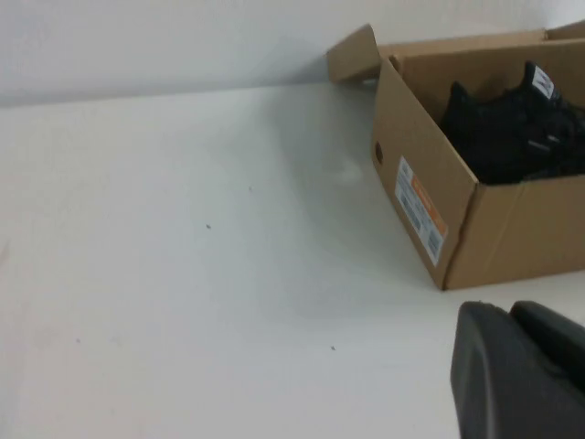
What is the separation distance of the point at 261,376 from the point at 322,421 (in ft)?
0.191

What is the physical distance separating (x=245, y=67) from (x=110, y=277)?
0.372 m

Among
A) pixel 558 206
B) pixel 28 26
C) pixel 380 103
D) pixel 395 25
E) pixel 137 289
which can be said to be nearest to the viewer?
pixel 558 206

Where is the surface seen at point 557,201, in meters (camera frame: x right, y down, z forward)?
(0.205, -0.023, 0.429)

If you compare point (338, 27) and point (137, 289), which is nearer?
point (137, 289)

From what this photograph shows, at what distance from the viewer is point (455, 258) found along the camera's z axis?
46.2cm

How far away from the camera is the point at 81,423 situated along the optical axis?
40.3cm

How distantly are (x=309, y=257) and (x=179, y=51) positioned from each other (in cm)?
35.7

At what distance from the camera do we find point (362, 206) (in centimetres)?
58.2

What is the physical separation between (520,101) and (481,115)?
4.9cm

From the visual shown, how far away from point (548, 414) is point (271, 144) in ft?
2.003

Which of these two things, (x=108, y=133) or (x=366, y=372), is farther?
(x=108, y=133)

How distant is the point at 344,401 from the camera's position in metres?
0.418

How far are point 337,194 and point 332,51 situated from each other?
23.4 centimetres

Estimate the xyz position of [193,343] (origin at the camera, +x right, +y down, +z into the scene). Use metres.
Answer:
(-0.079, 0.091, 0.455)

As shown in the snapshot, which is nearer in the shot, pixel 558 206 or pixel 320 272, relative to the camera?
pixel 558 206

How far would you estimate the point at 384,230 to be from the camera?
555 mm

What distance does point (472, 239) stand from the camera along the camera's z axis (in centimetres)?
44.2

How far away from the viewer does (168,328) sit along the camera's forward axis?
18.34 inches

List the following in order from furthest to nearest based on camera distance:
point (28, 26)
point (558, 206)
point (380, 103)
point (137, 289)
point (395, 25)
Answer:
point (395, 25), point (28, 26), point (380, 103), point (137, 289), point (558, 206)

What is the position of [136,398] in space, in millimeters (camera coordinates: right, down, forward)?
(-114, 125, 418)

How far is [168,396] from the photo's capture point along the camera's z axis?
0.420 m

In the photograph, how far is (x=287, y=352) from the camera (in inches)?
17.68
